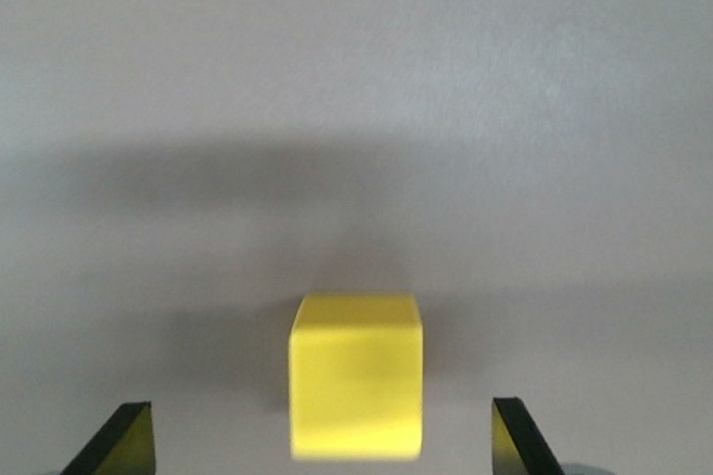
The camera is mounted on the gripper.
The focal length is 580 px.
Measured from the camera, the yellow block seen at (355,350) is 20.3 cm away.
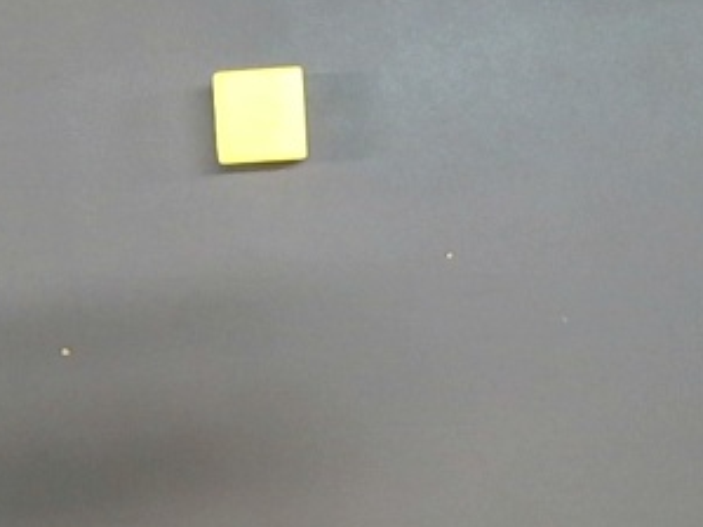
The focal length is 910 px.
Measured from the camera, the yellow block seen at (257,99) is 50.1 cm away.
